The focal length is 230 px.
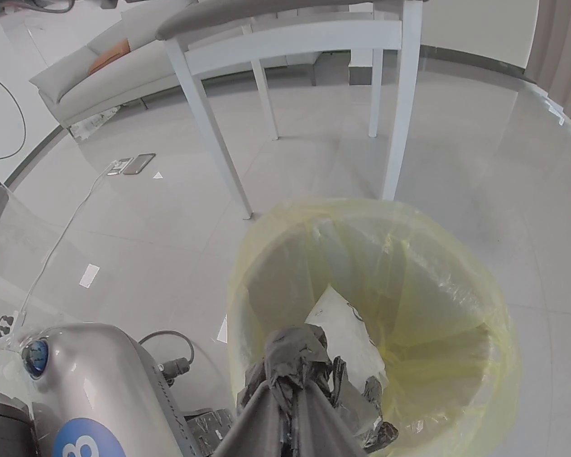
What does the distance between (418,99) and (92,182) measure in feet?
5.26

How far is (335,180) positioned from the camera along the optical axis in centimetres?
63.9

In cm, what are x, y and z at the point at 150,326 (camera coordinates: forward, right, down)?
(45.1, -30.5, 21.2)

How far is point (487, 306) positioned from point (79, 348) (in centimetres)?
40.2

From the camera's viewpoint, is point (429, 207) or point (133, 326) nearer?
point (133, 326)

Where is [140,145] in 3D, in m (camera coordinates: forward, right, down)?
(1.108, -0.761, -0.455)

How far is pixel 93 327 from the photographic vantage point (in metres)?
0.22

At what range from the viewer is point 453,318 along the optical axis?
0.586 feet

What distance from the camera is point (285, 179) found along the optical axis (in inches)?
26.81

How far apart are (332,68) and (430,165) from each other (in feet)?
3.51

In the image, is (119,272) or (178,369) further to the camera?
(119,272)

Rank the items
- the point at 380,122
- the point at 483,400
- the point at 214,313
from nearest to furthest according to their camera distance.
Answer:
the point at 483,400
the point at 214,313
the point at 380,122

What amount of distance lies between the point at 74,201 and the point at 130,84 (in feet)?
3.03

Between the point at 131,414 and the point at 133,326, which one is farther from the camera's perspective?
the point at 133,326

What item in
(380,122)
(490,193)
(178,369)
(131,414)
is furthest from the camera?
(380,122)

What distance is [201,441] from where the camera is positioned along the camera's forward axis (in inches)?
7.74

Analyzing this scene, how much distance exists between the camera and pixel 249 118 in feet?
3.29

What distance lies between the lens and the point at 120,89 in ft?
4.42

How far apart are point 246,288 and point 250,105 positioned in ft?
3.71

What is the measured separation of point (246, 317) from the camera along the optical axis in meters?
0.18

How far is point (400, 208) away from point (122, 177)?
112.0cm

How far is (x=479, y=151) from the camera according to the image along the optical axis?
64.2cm

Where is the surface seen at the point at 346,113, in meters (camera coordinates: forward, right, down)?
(0.887, 0.238, -0.461)
